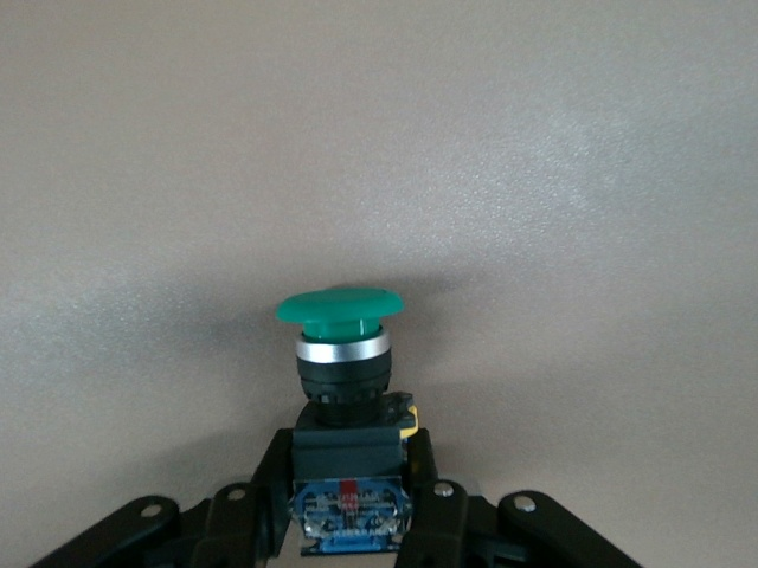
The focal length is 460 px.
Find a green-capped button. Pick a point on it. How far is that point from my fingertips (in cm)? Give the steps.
Where the fingertips would meet: pixel (351, 452), depth: about 16.4 cm
Green-capped button: pixel (338, 314), depth: about 12.8 cm
Ahead = object depth - fingertip depth = 12.8 - 16.4 = -3.6 cm
Right of the fingertips: about -0.1 cm
Down from the fingertips: about -5.2 cm
Straight-line distance = sqrt(ahead^2 + right^2 + down^2) = sqrt((-3.6)^2 + (-0.1)^2 + (-5.2)^2) = 6.3 cm
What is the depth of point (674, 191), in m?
0.15
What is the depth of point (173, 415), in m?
0.17
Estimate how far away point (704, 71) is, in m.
0.15
